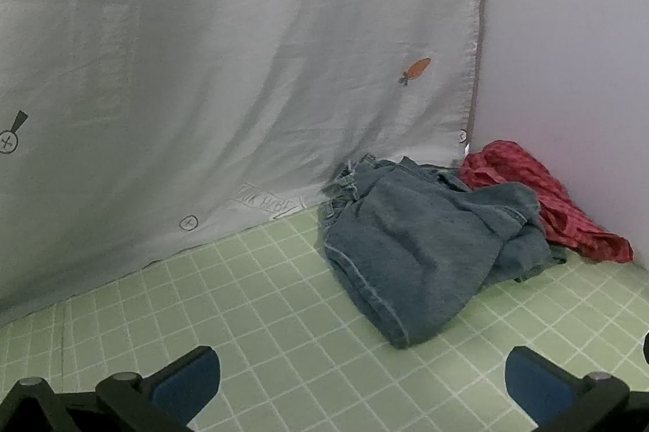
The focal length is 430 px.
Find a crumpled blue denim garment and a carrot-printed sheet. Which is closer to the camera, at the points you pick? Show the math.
Crumpled blue denim garment: at (421, 249), depth ≈ 51.7 cm
Carrot-printed sheet: at (188, 28), depth ≈ 45.5 cm
Comparison: 45.5 < 51.7
Closer: carrot-printed sheet
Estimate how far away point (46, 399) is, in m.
0.071
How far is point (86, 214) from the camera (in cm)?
48.2
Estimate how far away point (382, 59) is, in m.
0.640
